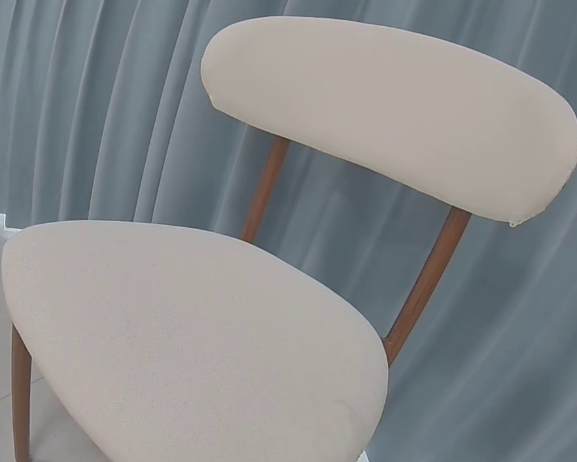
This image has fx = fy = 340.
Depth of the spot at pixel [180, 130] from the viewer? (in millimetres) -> 680 mm
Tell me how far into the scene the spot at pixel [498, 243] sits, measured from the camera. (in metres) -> 0.573 m
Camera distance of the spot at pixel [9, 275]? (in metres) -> 0.232 m
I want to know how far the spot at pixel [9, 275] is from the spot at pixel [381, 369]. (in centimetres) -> 35.3 cm
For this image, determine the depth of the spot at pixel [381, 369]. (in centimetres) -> 30.3 cm
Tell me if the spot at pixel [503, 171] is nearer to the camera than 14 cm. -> no
